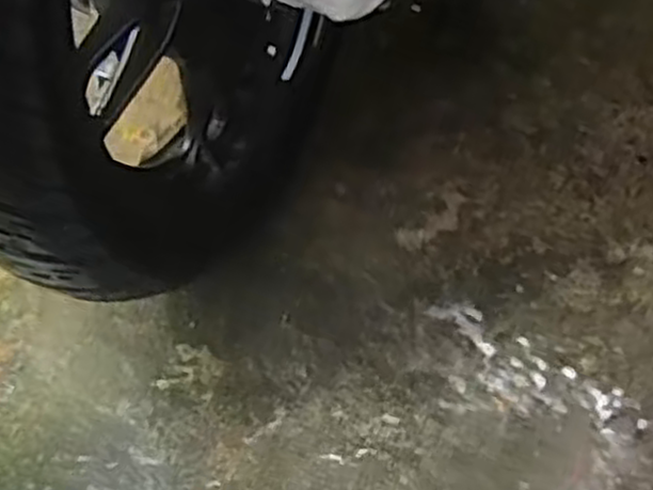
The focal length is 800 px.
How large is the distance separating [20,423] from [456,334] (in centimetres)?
37.1

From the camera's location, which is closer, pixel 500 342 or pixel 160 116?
pixel 500 342

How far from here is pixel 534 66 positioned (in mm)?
926

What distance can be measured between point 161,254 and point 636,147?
53.4 cm

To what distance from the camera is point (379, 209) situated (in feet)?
2.65

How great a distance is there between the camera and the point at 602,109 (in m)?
0.89

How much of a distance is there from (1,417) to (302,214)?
32.0 centimetres

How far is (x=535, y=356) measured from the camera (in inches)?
27.54

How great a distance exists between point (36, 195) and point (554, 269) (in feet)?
1.59

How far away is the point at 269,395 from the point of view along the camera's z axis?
2.240 feet

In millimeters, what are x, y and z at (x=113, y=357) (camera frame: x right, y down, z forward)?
(-180, 99, 714)

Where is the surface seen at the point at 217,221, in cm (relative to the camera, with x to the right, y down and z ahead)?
(-8.7, -1.6, 68.6)

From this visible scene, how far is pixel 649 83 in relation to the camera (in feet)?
2.98

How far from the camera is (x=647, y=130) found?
869 millimetres

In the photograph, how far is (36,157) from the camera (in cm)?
43.2

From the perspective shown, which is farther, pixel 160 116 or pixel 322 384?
pixel 160 116

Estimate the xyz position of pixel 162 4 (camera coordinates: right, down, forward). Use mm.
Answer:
(-96, -144, 531)

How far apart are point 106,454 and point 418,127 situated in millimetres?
456

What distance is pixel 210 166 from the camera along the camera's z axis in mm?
677
